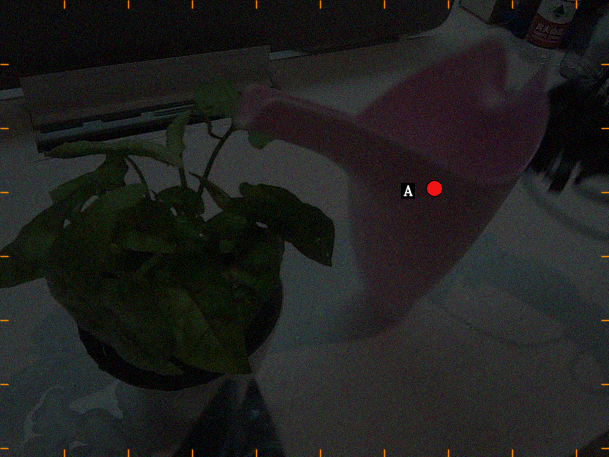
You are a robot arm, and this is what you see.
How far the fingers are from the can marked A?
26 cm
